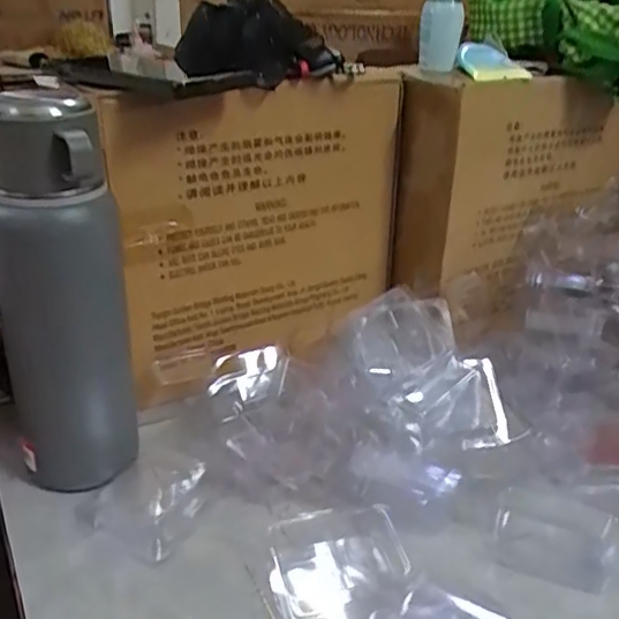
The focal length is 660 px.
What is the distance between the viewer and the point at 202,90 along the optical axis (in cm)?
48.1

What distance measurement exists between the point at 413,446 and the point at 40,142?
331 mm

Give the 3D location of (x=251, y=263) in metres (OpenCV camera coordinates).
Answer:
(-0.052, -0.042, 0.601)

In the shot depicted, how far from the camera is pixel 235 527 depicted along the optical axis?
0.466m

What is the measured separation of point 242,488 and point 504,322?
14.65 inches

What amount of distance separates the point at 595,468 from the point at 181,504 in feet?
1.059

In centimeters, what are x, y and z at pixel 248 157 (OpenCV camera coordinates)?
(-5.1, -12.9, 55.3)

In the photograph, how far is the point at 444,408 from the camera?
1.669 feet

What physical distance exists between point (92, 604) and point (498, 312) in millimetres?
493

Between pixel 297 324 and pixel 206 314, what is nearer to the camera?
pixel 206 314

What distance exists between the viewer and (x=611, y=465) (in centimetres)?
51.4

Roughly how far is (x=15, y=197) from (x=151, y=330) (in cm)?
18.7

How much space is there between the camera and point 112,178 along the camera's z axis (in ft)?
1.603

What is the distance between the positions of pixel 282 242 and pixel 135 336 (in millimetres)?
156

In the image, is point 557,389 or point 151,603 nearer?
point 151,603

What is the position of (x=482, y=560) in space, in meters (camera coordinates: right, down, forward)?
(0.117, 0.170, 0.447)

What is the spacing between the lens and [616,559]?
438 mm

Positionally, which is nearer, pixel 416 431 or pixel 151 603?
pixel 151 603

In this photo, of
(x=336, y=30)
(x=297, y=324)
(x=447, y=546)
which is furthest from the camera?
(x=336, y=30)

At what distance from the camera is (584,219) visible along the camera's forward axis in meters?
0.637

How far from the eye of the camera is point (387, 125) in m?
0.606

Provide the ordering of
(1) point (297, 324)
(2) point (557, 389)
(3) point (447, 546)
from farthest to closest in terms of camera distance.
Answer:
1. (1) point (297, 324)
2. (2) point (557, 389)
3. (3) point (447, 546)

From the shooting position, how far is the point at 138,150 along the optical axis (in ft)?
1.658
